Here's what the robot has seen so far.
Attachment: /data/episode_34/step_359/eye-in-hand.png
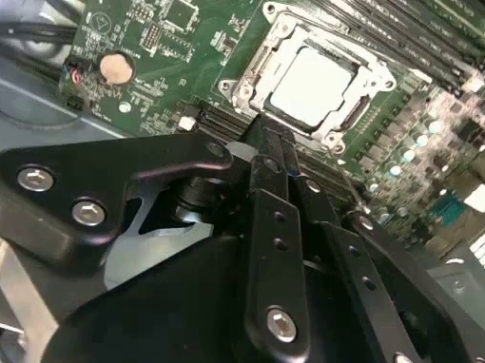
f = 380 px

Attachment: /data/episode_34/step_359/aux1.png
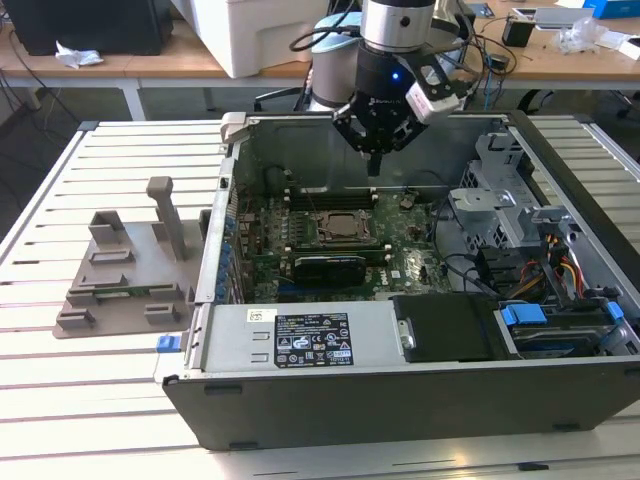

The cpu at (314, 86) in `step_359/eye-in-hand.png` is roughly 0.043 m across.
